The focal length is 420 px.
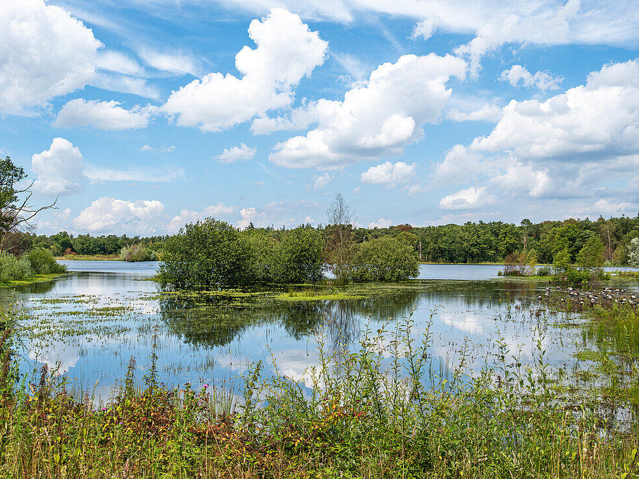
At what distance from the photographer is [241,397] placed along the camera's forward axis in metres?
8.64

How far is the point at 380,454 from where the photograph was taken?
4.09 metres

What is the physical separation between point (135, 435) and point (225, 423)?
3.59 feet

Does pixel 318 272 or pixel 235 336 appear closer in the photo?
pixel 235 336

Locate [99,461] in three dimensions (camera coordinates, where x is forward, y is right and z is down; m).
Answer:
(3.98, -2.12, 2.14)

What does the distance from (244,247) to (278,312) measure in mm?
19668

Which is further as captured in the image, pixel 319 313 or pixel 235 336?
pixel 319 313

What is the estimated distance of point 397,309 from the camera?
74.9 feet

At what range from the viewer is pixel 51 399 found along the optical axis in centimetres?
561

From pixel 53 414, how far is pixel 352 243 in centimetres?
4476

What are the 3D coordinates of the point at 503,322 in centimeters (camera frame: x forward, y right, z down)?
(1880, 821, 371)

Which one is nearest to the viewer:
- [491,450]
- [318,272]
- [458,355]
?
[491,450]

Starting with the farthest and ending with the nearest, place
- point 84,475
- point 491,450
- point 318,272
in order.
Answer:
point 318,272 → point 491,450 → point 84,475

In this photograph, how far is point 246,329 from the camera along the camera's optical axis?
55.0ft

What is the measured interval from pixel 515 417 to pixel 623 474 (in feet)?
7.56

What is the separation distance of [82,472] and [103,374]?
768cm

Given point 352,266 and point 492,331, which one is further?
point 352,266

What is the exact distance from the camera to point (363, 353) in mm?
5552

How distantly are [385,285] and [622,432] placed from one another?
117 ft

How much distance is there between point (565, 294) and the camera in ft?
101

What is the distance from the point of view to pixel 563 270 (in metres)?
48.7

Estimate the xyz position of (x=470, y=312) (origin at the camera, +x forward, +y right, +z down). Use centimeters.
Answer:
(2233, 799, 390)

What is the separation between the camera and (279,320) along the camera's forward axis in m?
19.3
